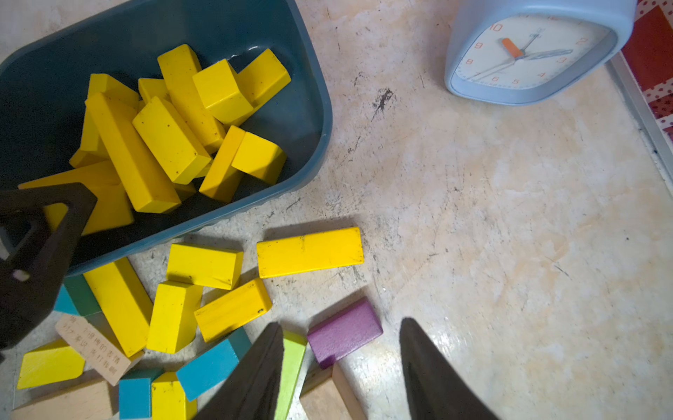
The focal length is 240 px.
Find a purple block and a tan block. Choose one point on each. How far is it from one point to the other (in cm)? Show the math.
Purple block: at (346, 338), depth ≈ 19.4 cm
Tan block: at (93, 349), depth ≈ 20.4 cm
Difference in the image plane ≈ 22.0 cm
Depth difference = 20.4 - 19.4 = 1.0 cm
Straight-line distance = sqrt(difference in the image plane^2 + depth difference^2) = sqrt(22.0^2 + 1.0^2) = 22.0 cm
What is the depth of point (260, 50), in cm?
22.8
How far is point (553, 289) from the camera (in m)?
0.204
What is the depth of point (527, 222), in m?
0.210
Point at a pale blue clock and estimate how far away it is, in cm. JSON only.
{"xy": [531, 54], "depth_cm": 16.9}
